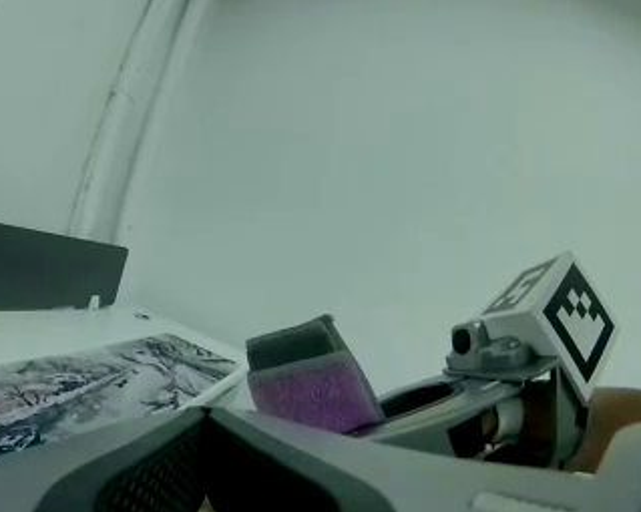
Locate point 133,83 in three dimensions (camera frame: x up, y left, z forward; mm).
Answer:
(647, 617, 859)

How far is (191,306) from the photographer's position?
3.716 feet

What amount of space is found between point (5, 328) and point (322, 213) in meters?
1.09

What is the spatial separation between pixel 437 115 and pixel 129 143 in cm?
123.1

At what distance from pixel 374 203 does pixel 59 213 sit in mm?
1134

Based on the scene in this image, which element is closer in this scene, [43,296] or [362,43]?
[43,296]

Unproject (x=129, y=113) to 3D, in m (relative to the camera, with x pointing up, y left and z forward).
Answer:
(0.583, 0.698, 0.955)

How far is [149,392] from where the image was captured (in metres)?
0.53

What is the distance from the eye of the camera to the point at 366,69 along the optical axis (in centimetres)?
123.3

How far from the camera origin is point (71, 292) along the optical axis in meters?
0.73

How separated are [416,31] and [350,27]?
0.30 m

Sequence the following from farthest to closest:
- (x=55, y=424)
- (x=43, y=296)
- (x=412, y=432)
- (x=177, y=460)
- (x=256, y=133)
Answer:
(x=256, y=133) > (x=43, y=296) > (x=55, y=424) > (x=412, y=432) > (x=177, y=460)

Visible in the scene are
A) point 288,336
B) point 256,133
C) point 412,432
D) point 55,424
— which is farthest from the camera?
point 256,133

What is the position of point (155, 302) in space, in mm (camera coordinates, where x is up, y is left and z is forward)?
(-199, 676, 1127)

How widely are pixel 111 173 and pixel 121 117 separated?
231 millimetres

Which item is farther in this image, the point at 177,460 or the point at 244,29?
the point at 244,29

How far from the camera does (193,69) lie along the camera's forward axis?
1232mm

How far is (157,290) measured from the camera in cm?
113.0

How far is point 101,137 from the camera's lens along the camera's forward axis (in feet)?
2.64

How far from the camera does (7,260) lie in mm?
491

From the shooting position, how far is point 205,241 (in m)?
1.16

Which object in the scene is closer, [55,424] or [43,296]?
[55,424]

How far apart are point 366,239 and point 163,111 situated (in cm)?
96.0
